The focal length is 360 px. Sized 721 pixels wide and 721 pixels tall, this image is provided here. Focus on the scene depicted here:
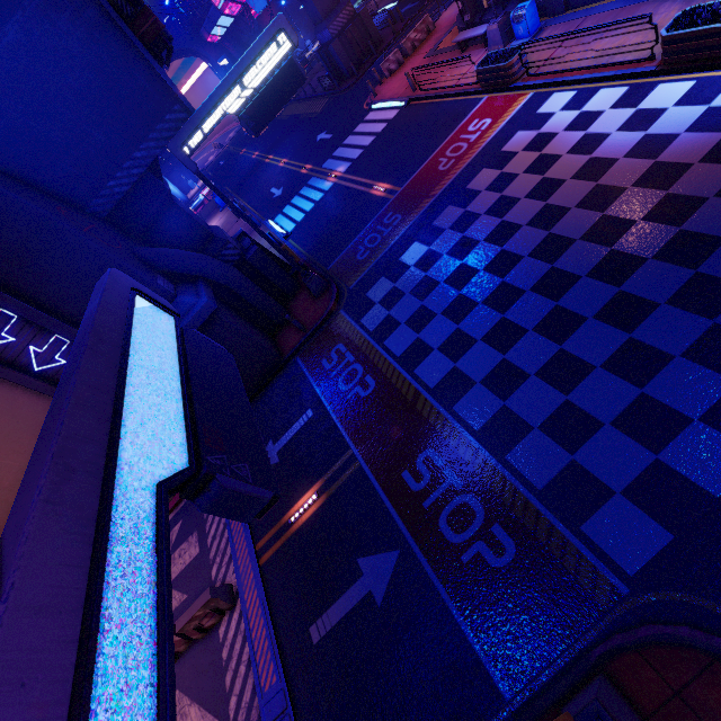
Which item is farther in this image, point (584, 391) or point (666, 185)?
point (666, 185)

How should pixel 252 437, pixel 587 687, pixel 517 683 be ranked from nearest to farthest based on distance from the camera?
pixel 252 437 → pixel 587 687 → pixel 517 683

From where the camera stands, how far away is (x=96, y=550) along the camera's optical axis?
1.62 m

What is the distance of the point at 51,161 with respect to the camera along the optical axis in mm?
10320

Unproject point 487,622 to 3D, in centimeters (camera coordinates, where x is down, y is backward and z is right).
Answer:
(477, -657, 231)

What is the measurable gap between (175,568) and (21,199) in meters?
12.1

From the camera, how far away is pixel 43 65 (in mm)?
8703

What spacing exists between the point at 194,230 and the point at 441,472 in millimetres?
13383

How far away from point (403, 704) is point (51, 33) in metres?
16.2

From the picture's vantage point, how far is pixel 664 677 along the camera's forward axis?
16.2 ft

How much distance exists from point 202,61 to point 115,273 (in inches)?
2732

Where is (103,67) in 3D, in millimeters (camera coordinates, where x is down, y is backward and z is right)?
(-7829, -9617, -6867)

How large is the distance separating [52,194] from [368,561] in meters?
13.9

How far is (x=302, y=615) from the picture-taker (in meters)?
8.81

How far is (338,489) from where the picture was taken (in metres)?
10.1

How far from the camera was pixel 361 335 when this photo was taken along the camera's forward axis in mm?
12906

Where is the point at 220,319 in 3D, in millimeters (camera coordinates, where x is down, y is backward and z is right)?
(-1469, -12875, -5009)

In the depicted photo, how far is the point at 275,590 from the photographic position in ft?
31.6

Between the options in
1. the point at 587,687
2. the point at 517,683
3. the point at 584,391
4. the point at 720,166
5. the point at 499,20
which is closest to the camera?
the point at 587,687

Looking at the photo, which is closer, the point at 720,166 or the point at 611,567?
the point at 611,567

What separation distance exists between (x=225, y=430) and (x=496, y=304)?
872 centimetres

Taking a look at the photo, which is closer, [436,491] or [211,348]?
[211,348]

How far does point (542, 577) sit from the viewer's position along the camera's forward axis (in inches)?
253
